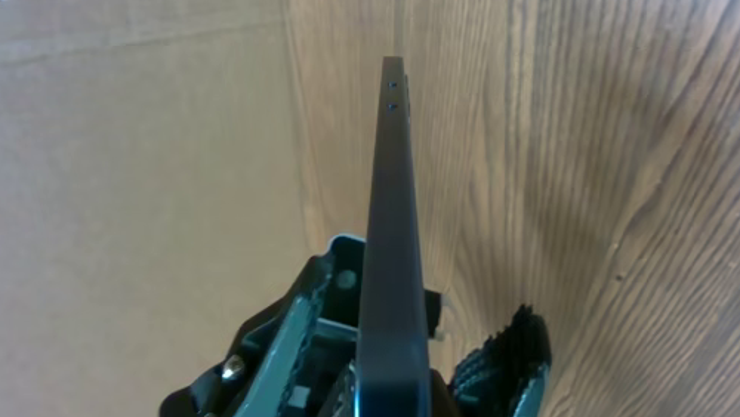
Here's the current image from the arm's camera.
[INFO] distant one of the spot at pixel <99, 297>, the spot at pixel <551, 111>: the spot at pixel <99, 297>
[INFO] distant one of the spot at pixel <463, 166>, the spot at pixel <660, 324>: the spot at pixel <463, 166>
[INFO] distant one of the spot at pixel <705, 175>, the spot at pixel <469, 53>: the spot at pixel <469, 53>
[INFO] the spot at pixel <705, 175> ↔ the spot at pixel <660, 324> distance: 4.2 in
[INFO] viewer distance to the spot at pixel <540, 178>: 12.8 in
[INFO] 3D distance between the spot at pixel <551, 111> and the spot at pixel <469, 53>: 2.8 in
